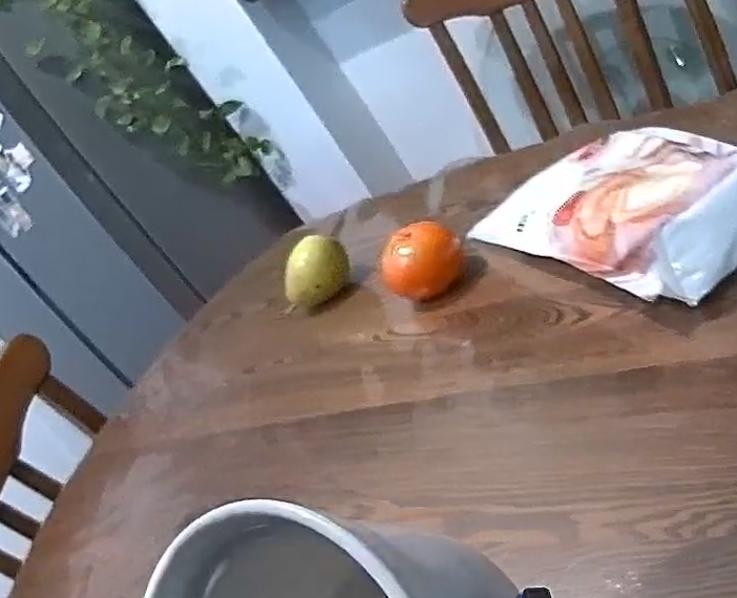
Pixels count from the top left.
[INFO] the point at (446, 279) depth from viewpoint: 470 millimetres
[INFO] the point at (228, 229) depth from viewpoint: 1555 millimetres
[INFO] the point at (577, 564) depth from viewpoint: 249 millimetres
[INFO] the point at (1, 196) depth from viewpoint: 1337 millimetres
[INFO] the point at (713, 345) depth from viewpoint: 301 millimetres
[INFO] the point at (65, 389) depth from viewpoint: 831 millimetres
[INFO] estimated 3D distance, the point at (1, 196) to the point at (158, 18): 540 millimetres
[INFO] Euclidean the point at (228, 229)–the point at (713, 345): 1371 millimetres
